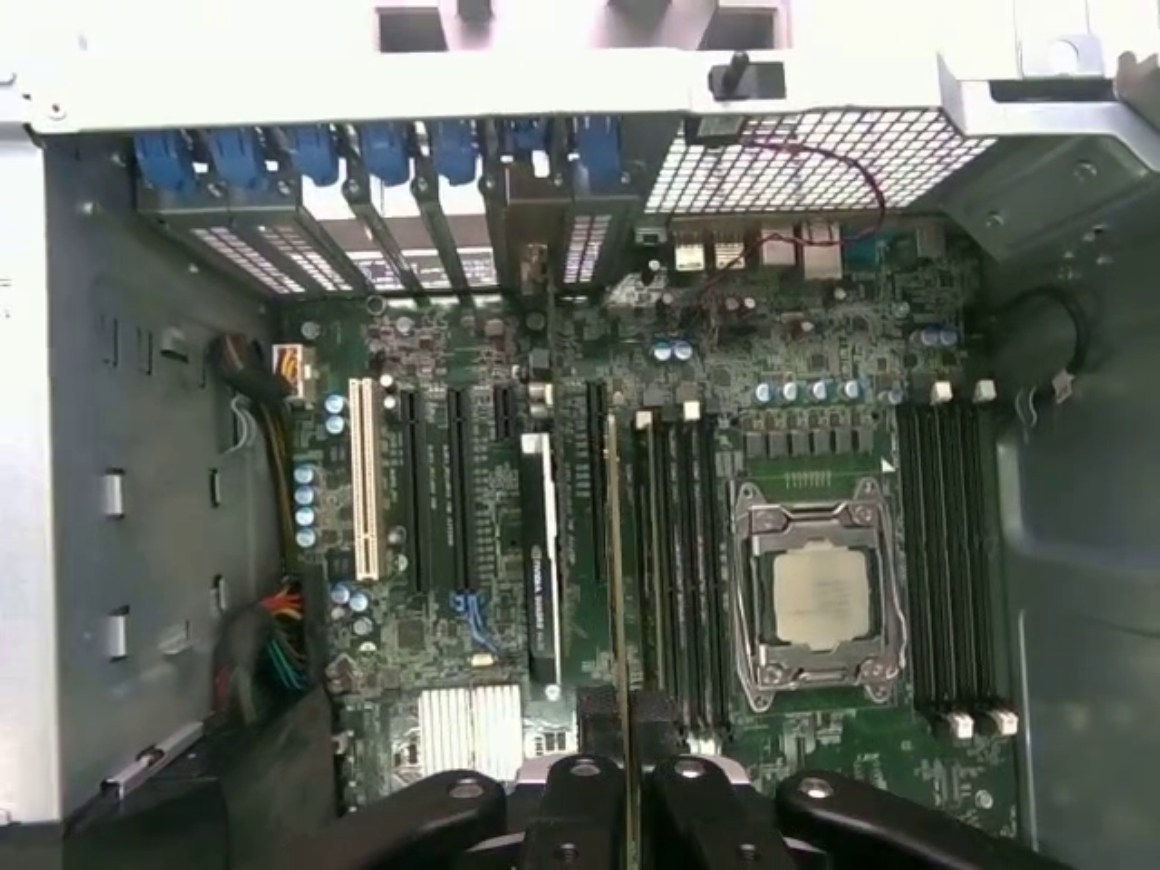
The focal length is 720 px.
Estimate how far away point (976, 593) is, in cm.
32.9
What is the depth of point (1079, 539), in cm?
29.1
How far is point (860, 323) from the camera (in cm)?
33.4
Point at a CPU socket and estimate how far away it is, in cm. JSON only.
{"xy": [820, 624], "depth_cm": 32.0}
